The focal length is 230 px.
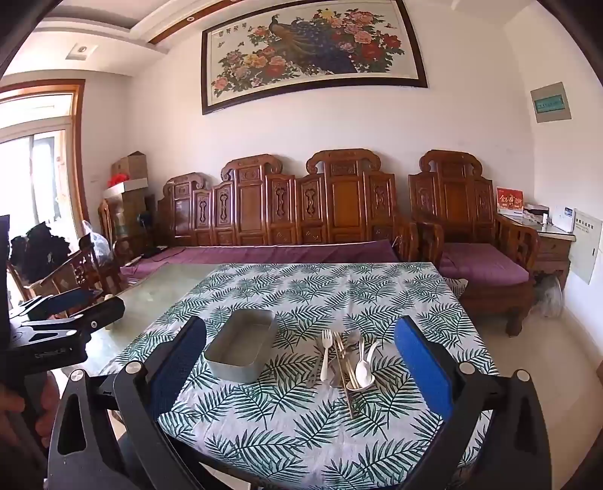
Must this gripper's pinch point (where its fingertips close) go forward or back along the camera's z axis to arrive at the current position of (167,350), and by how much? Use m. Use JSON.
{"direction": "back", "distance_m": 0.049}

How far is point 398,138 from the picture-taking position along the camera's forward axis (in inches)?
54.46

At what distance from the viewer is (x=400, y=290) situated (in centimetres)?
71.8

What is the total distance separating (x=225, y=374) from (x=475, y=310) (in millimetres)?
1128

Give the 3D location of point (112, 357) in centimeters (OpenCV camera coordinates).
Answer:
(-54.5, 30.1, 45.9)

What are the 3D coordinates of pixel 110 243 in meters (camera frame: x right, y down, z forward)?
(-1.719, -0.098, 1.580)

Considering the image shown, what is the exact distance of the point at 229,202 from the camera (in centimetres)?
176.0

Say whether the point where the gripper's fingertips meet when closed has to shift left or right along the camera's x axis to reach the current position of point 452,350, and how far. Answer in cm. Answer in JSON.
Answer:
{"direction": "right", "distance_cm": 35.4}

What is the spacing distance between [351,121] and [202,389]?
5.565 feet

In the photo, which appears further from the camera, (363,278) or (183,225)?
(183,225)

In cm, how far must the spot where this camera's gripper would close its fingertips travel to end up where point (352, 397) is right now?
35.0

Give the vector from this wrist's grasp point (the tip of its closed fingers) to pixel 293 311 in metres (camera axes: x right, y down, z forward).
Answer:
(-0.023, 0.133, 0.547)

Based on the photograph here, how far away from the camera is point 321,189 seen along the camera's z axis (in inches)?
62.01

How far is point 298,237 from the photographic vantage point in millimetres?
1649

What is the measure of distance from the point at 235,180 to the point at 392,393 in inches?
68.60

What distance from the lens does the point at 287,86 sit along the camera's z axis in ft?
4.620

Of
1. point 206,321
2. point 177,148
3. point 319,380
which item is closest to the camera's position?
point 319,380

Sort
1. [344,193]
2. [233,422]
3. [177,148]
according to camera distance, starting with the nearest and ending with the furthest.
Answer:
[233,422], [344,193], [177,148]

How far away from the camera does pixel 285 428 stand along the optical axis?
31.9 centimetres

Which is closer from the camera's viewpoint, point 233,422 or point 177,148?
point 233,422

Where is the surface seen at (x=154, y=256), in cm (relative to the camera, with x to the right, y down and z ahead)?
(-123.3, 1.7, 168.7)

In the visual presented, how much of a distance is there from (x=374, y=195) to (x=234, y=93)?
1.381 m

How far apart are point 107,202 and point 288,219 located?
5.634 ft

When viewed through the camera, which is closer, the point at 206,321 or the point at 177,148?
the point at 206,321

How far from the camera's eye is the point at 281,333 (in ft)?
1.906

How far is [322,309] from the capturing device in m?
0.671

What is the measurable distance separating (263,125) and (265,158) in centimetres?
28.0
